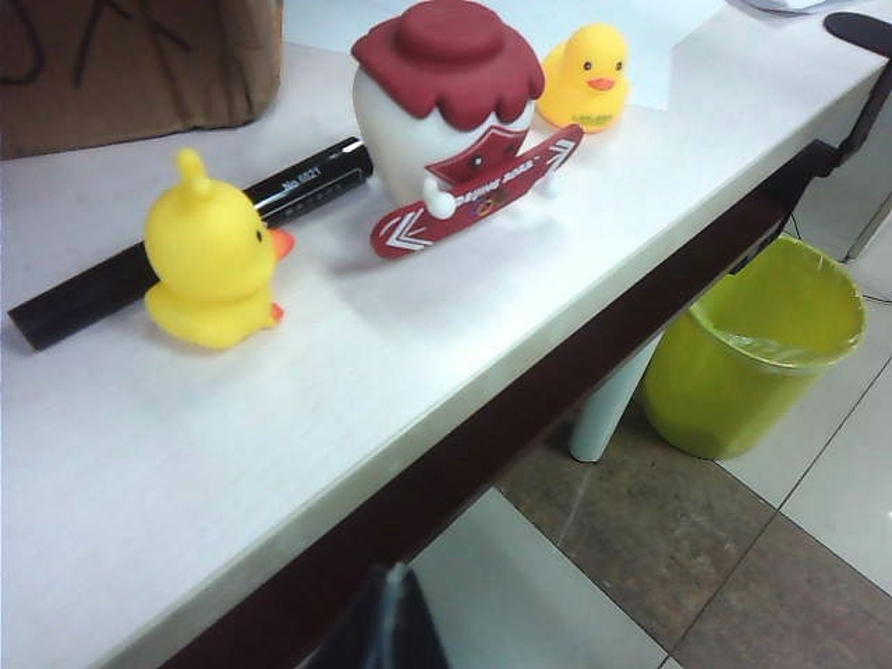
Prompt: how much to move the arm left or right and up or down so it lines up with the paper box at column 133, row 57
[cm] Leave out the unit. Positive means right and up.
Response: [-12, +5]

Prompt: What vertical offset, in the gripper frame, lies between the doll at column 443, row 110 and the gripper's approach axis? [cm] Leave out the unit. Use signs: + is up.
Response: +4

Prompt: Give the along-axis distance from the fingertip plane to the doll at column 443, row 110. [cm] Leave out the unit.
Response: 14

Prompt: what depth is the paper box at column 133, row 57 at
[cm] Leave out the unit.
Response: 25

